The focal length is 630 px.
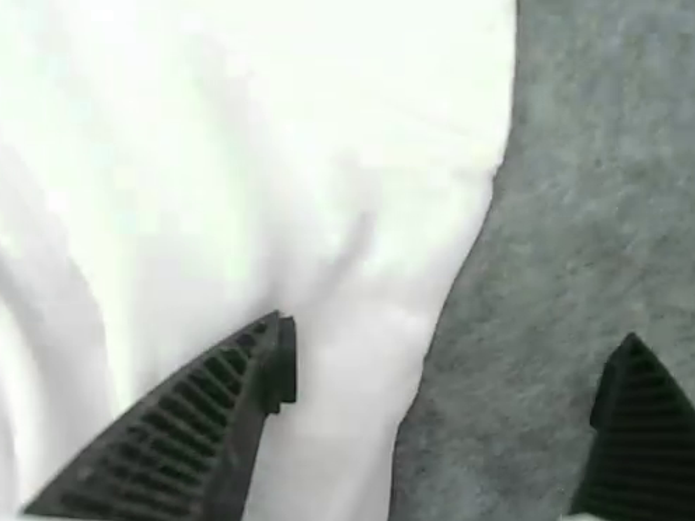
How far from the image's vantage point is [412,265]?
0.137 metres

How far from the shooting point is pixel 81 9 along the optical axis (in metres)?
0.125

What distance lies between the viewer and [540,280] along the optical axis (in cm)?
13.8

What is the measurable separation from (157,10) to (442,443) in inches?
4.38

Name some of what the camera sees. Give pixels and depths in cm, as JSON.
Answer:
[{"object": "white shirt", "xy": [171, 130], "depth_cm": 13.1}]

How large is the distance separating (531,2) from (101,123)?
9.0 cm

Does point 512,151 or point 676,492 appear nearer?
point 676,492

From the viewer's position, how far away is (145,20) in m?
0.125

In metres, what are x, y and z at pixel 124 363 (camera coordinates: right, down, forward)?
(-0.048, 0.022, 0.136)

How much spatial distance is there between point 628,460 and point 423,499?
68 millimetres

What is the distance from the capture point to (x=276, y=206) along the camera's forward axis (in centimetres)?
13.3

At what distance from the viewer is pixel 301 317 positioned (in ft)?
0.457

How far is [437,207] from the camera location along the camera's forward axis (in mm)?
134

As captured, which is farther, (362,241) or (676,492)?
(362,241)

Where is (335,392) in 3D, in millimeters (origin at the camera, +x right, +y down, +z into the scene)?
(-3, 30, 144)

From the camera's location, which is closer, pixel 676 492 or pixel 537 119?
pixel 676 492

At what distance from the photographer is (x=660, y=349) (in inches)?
5.59

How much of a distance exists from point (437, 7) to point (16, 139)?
0.298ft
